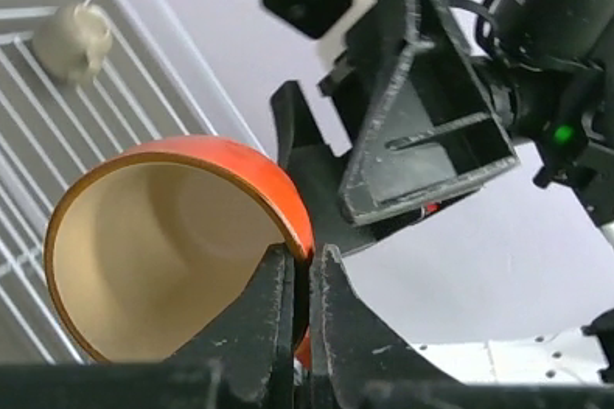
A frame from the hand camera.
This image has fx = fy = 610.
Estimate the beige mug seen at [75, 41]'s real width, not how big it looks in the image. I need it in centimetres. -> 8.3 centimetres
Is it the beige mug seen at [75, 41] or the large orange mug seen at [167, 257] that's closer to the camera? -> The large orange mug
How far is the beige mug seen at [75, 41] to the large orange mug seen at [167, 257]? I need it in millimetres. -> 479 millimetres
